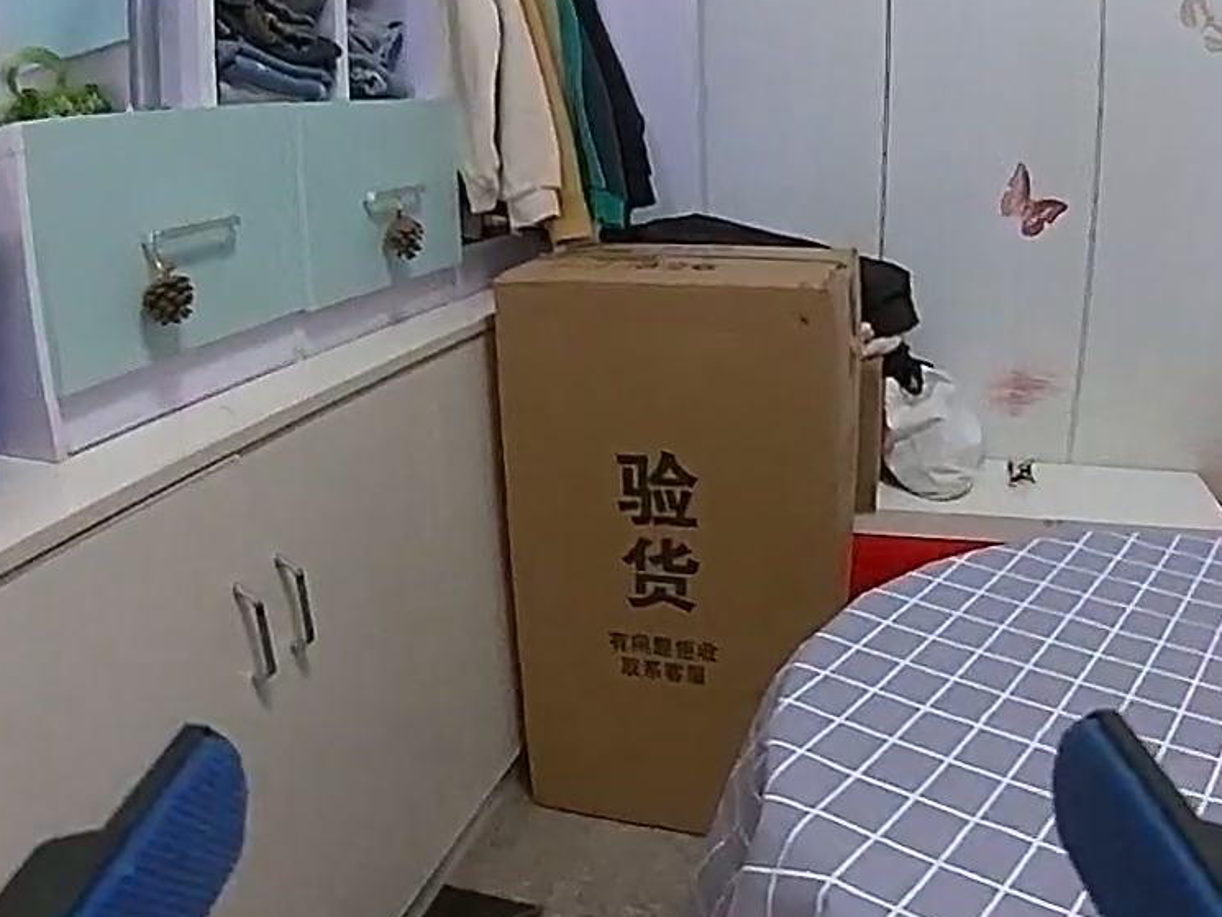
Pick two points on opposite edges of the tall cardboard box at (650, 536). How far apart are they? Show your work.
Actual size ≈ 46.2 cm
Opposite edges: (506, 534), (850, 540)
Size in the image = sqrt((850 - 506)^2 + (540 - 534)^2) = 344 px
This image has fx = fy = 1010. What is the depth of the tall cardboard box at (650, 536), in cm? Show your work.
Depth = focal length * actual size / size in the image = 1010 * 46.2 / 344 = 135.6 cm
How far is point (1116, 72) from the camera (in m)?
1.580
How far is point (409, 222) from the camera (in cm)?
123.6
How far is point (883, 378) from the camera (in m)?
1.631
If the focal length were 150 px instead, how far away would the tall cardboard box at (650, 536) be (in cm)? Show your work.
Depth = focal length * actual size / size in the image = 150 * 46.2 / 344 = 20.1 cm
